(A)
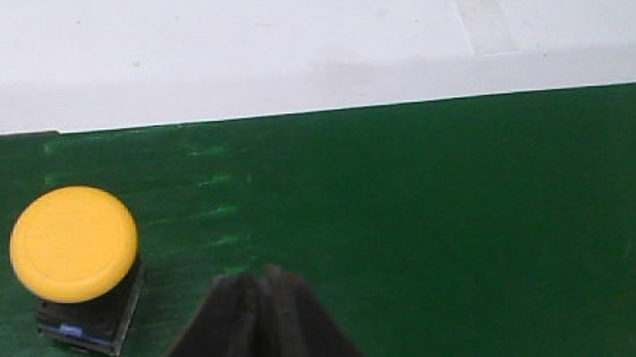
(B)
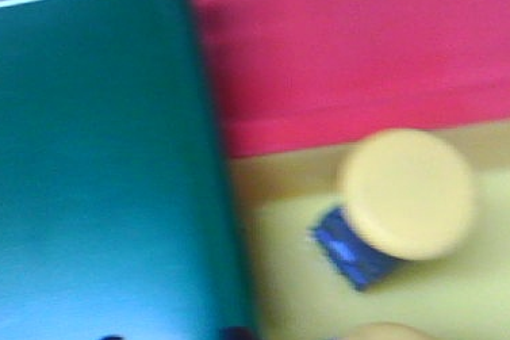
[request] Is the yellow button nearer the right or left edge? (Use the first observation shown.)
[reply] left
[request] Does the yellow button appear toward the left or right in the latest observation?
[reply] right
